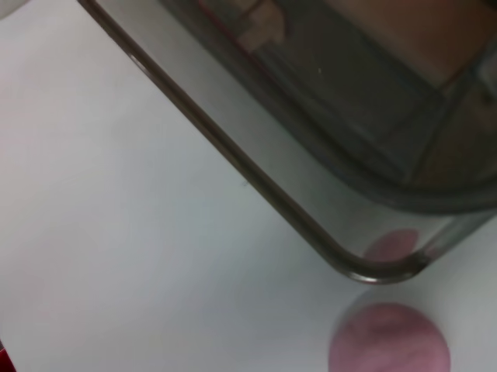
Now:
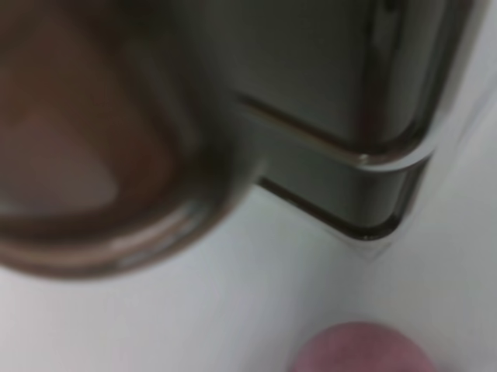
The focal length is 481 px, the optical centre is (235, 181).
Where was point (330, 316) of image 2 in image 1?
[377, 291]
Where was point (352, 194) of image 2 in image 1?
[422, 219]
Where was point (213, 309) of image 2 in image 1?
[294, 266]
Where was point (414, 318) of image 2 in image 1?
[437, 307]
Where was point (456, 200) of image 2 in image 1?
[493, 232]
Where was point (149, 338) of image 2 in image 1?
[244, 273]
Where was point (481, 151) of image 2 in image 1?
out of view
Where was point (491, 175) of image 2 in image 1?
out of view
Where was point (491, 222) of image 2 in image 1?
out of view
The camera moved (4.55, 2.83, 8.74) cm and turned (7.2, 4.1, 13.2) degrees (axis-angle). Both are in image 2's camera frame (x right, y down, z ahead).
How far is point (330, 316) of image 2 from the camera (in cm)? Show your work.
In image 1: (377, 291)
Lens distortion: small
With the camera's turn undone = (377, 291) rotated by (-7.2, -4.1, -13.2) degrees = (373, 321)
Parallax in x = 373 − 330 = 43 px
Pixels from centre = 373 − 235 = 138 px
Depth = (focal length × move right − pixels from centre × move ahead) ÷ parallax = (481 × 4.55 − 138 × 8.74) ÷ 43 = (2188.55 − 1206.12) ÷ 43 = 982.43 ÷ 43 = 22.8 cm
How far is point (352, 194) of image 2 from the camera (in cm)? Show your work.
In image 1: (422, 219)
Lens distortion: small
With the camera's turn undone = (422, 219) rotated by (-7.2, -4.1, -13.2) degrees = (396, 239)
Parallax in y = 239 − 194 = 45 px
Pixels from centre = 239 − 181 = 58 px
Depth = (focal length × move down − pixels from centre × move ahead) ÷ parallax = (481 × 2.83 − 58 × 8.74) ÷ 45 = (1361.23 − 506.92) ÷ 45 = 854.31 ÷ 45 = 19.0 cm
